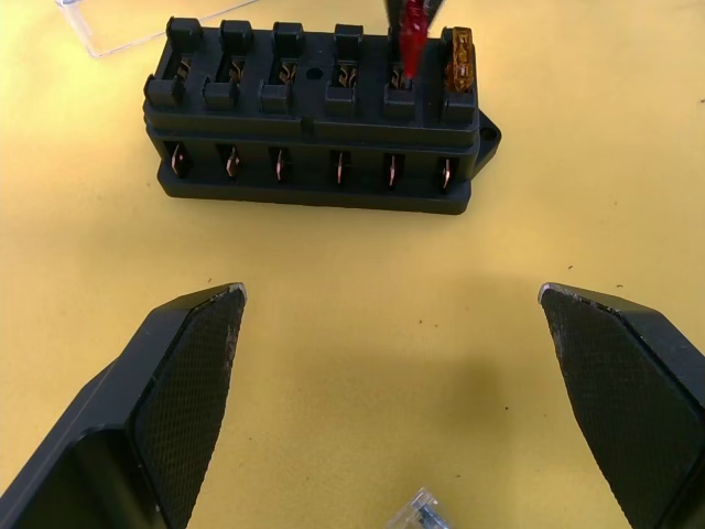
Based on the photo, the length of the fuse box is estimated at 10 centimetres.
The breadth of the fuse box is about 5 centimetres.
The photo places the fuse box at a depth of 11 centimetres.
